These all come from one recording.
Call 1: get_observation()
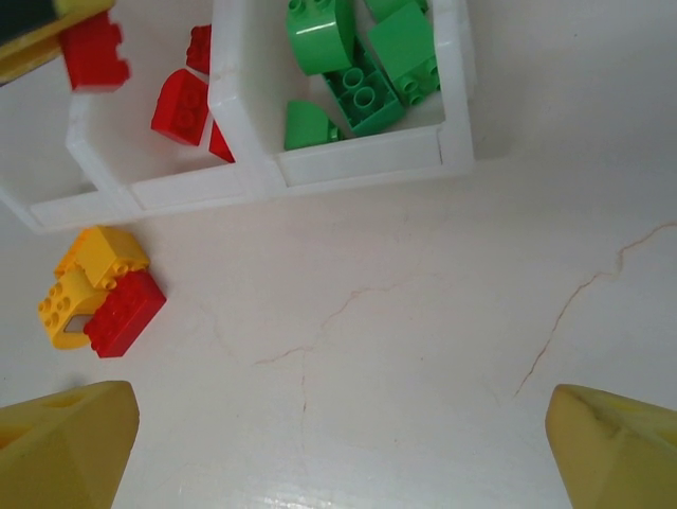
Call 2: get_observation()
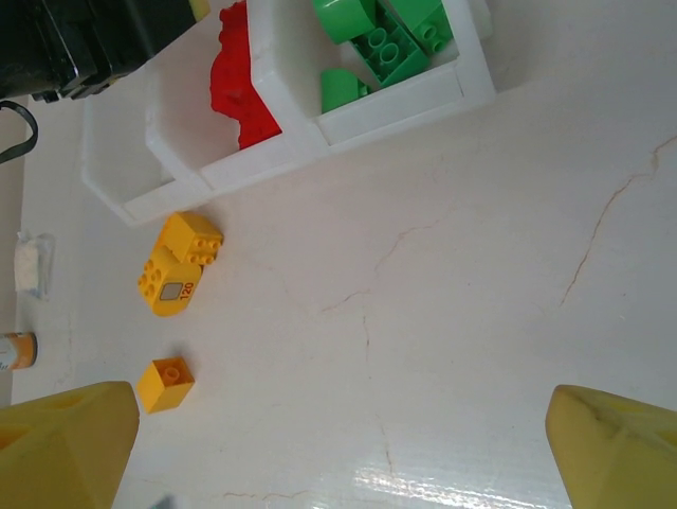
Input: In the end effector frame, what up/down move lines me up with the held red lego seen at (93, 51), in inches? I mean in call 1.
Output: up: 2.8
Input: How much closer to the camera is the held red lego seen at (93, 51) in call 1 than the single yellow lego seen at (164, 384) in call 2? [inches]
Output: 6.6
